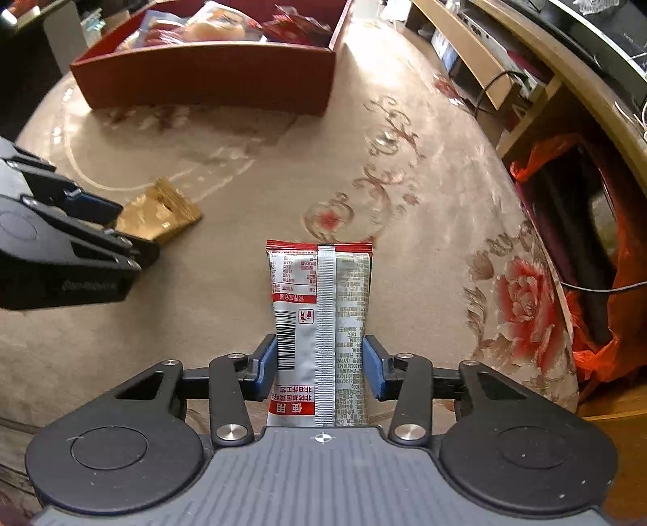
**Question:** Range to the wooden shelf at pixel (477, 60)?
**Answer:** Looking through the camera, the wooden shelf at pixel (477, 60) is about 33.8 cm away.

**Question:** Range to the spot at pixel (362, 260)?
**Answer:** Looking through the camera, the spot at pixel (362, 260) is about 15.0 cm away.

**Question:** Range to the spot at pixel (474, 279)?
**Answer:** Looking through the camera, the spot at pixel (474, 279) is about 19.5 cm away.

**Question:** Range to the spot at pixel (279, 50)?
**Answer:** Looking through the camera, the spot at pixel (279, 50) is about 17.3 cm away.

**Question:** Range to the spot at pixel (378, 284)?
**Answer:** Looking through the camera, the spot at pixel (378, 284) is about 18.7 cm away.

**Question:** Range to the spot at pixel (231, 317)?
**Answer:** Looking through the camera, the spot at pixel (231, 317) is about 17.1 cm away.

